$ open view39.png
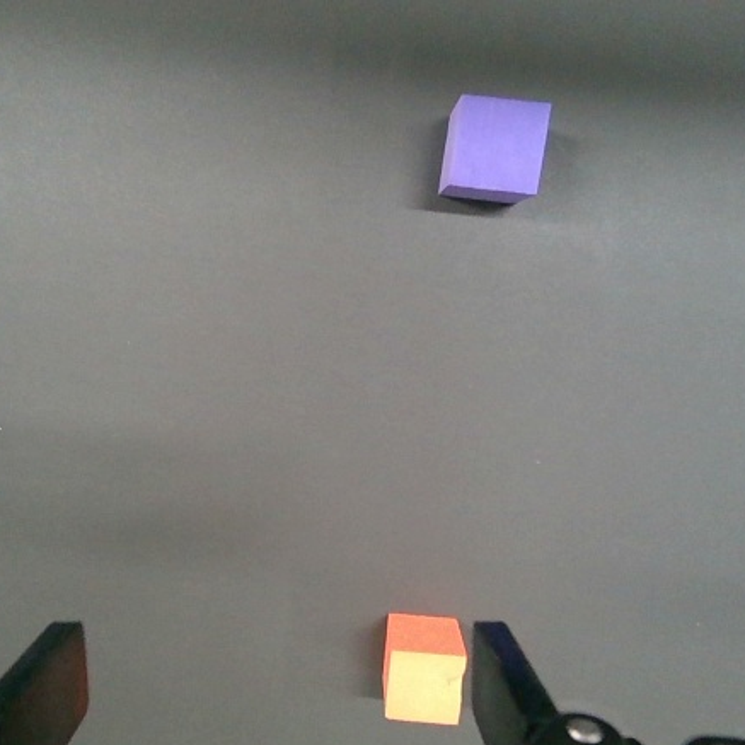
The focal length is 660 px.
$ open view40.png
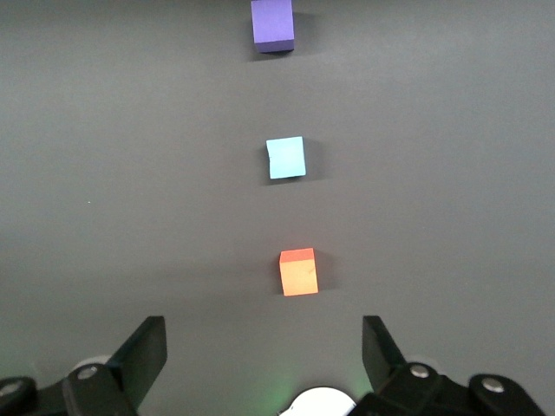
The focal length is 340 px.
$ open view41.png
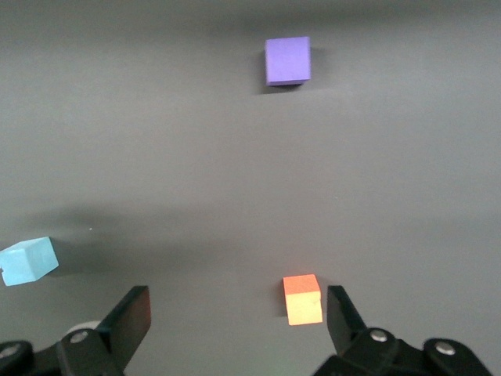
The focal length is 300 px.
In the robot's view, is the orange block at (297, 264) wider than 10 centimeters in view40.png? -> No.
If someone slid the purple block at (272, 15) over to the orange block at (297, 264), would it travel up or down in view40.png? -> down
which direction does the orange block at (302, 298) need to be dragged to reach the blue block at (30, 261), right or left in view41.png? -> left
